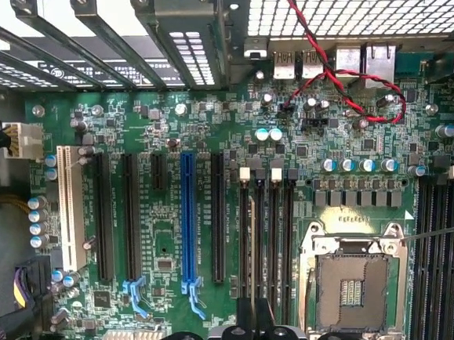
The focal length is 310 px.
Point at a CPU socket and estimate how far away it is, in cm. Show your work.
Pixel: (355, 286)
Edge pixels: (298, 284), (406, 287)
Size in pixels = √((406 - 298)² + (287 - 284)²) = 108 px
Real size ≈ 7.8 cm
Distance from the camera = focal length × real size / size in pixels = 310 × 7.8 / 108 = 22.4 cm
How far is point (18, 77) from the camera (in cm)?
17.9
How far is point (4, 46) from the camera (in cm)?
13.6
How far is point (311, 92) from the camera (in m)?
0.210
